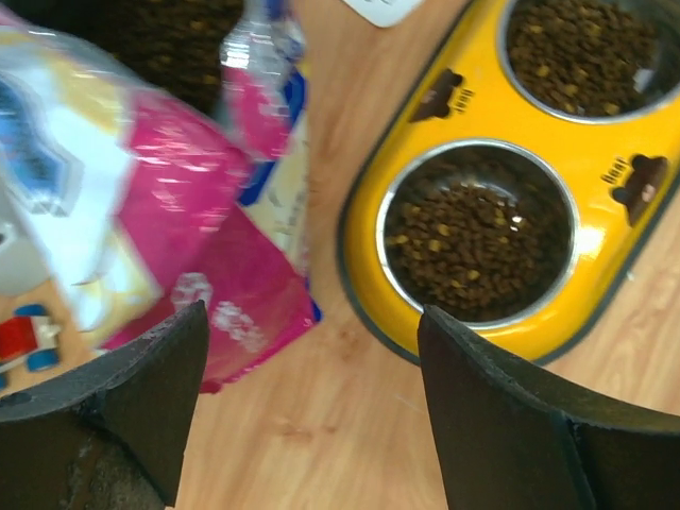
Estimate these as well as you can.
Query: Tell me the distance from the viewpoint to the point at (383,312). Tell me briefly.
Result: Looks like 35.7 centimetres.
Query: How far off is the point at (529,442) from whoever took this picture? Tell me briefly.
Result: Depth: 7.4 centimetres.
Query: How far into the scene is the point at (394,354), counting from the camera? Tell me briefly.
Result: The camera is 37.7 centimetres from the point at (394,354).
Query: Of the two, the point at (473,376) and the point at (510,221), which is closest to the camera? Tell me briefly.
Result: The point at (473,376) is nearer.
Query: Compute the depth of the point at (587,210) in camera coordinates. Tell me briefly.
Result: Its depth is about 32.3 centimetres.
